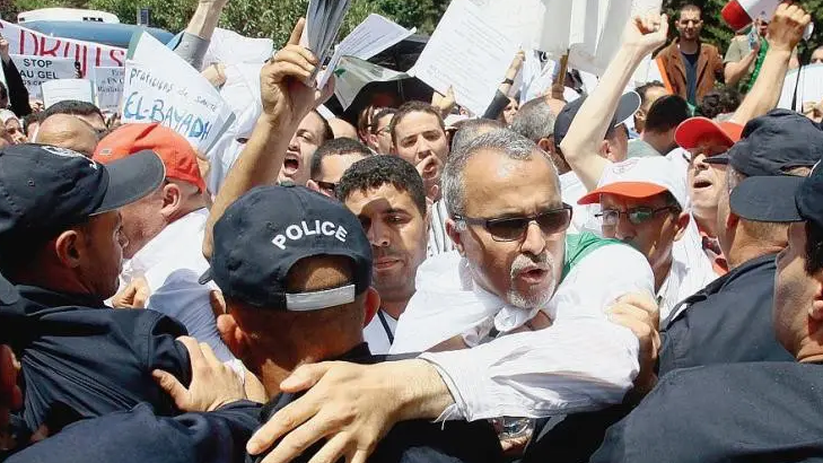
### How far does the eyeglasses at (522,224) lie from the point of view of this shot, in m? Just the number.
1.39

### what length is the eyeglasses at (522,224)
Measure in m. Just the number.
0.16

### what is distance of the red baseball cap at (152,142) to the camera
Measure in m. Just the number.
1.80

### Between the eyeglasses at (522,224) and the red baseball cap at (152,142), how far is it, in m? Just the number.
0.76

